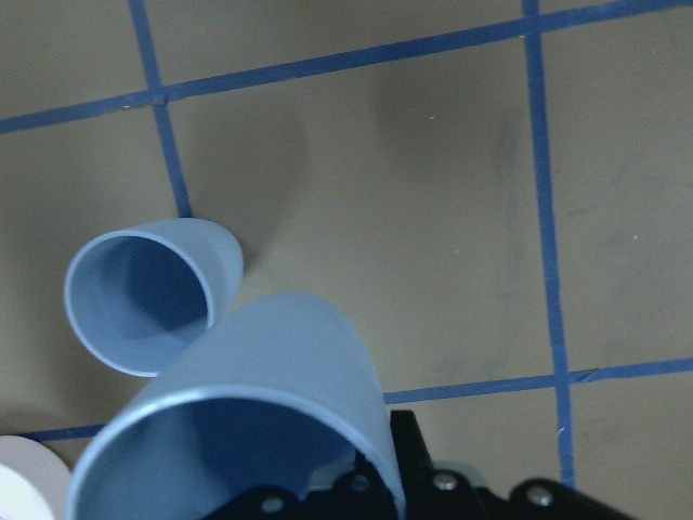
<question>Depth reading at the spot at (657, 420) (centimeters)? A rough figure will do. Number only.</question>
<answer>36</answer>
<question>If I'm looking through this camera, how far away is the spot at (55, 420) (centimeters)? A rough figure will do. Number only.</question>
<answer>40</answer>
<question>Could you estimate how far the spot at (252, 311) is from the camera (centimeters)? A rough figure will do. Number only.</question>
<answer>17</answer>
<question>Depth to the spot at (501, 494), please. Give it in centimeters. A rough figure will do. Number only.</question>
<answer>38</answer>
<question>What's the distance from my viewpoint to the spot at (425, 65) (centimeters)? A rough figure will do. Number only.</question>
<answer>31</answer>
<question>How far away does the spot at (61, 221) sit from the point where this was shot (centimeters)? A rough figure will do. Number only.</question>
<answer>36</answer>
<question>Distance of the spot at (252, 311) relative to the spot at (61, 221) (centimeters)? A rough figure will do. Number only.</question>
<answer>26</answer>
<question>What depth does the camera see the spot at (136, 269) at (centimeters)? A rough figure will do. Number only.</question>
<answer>31</answer>
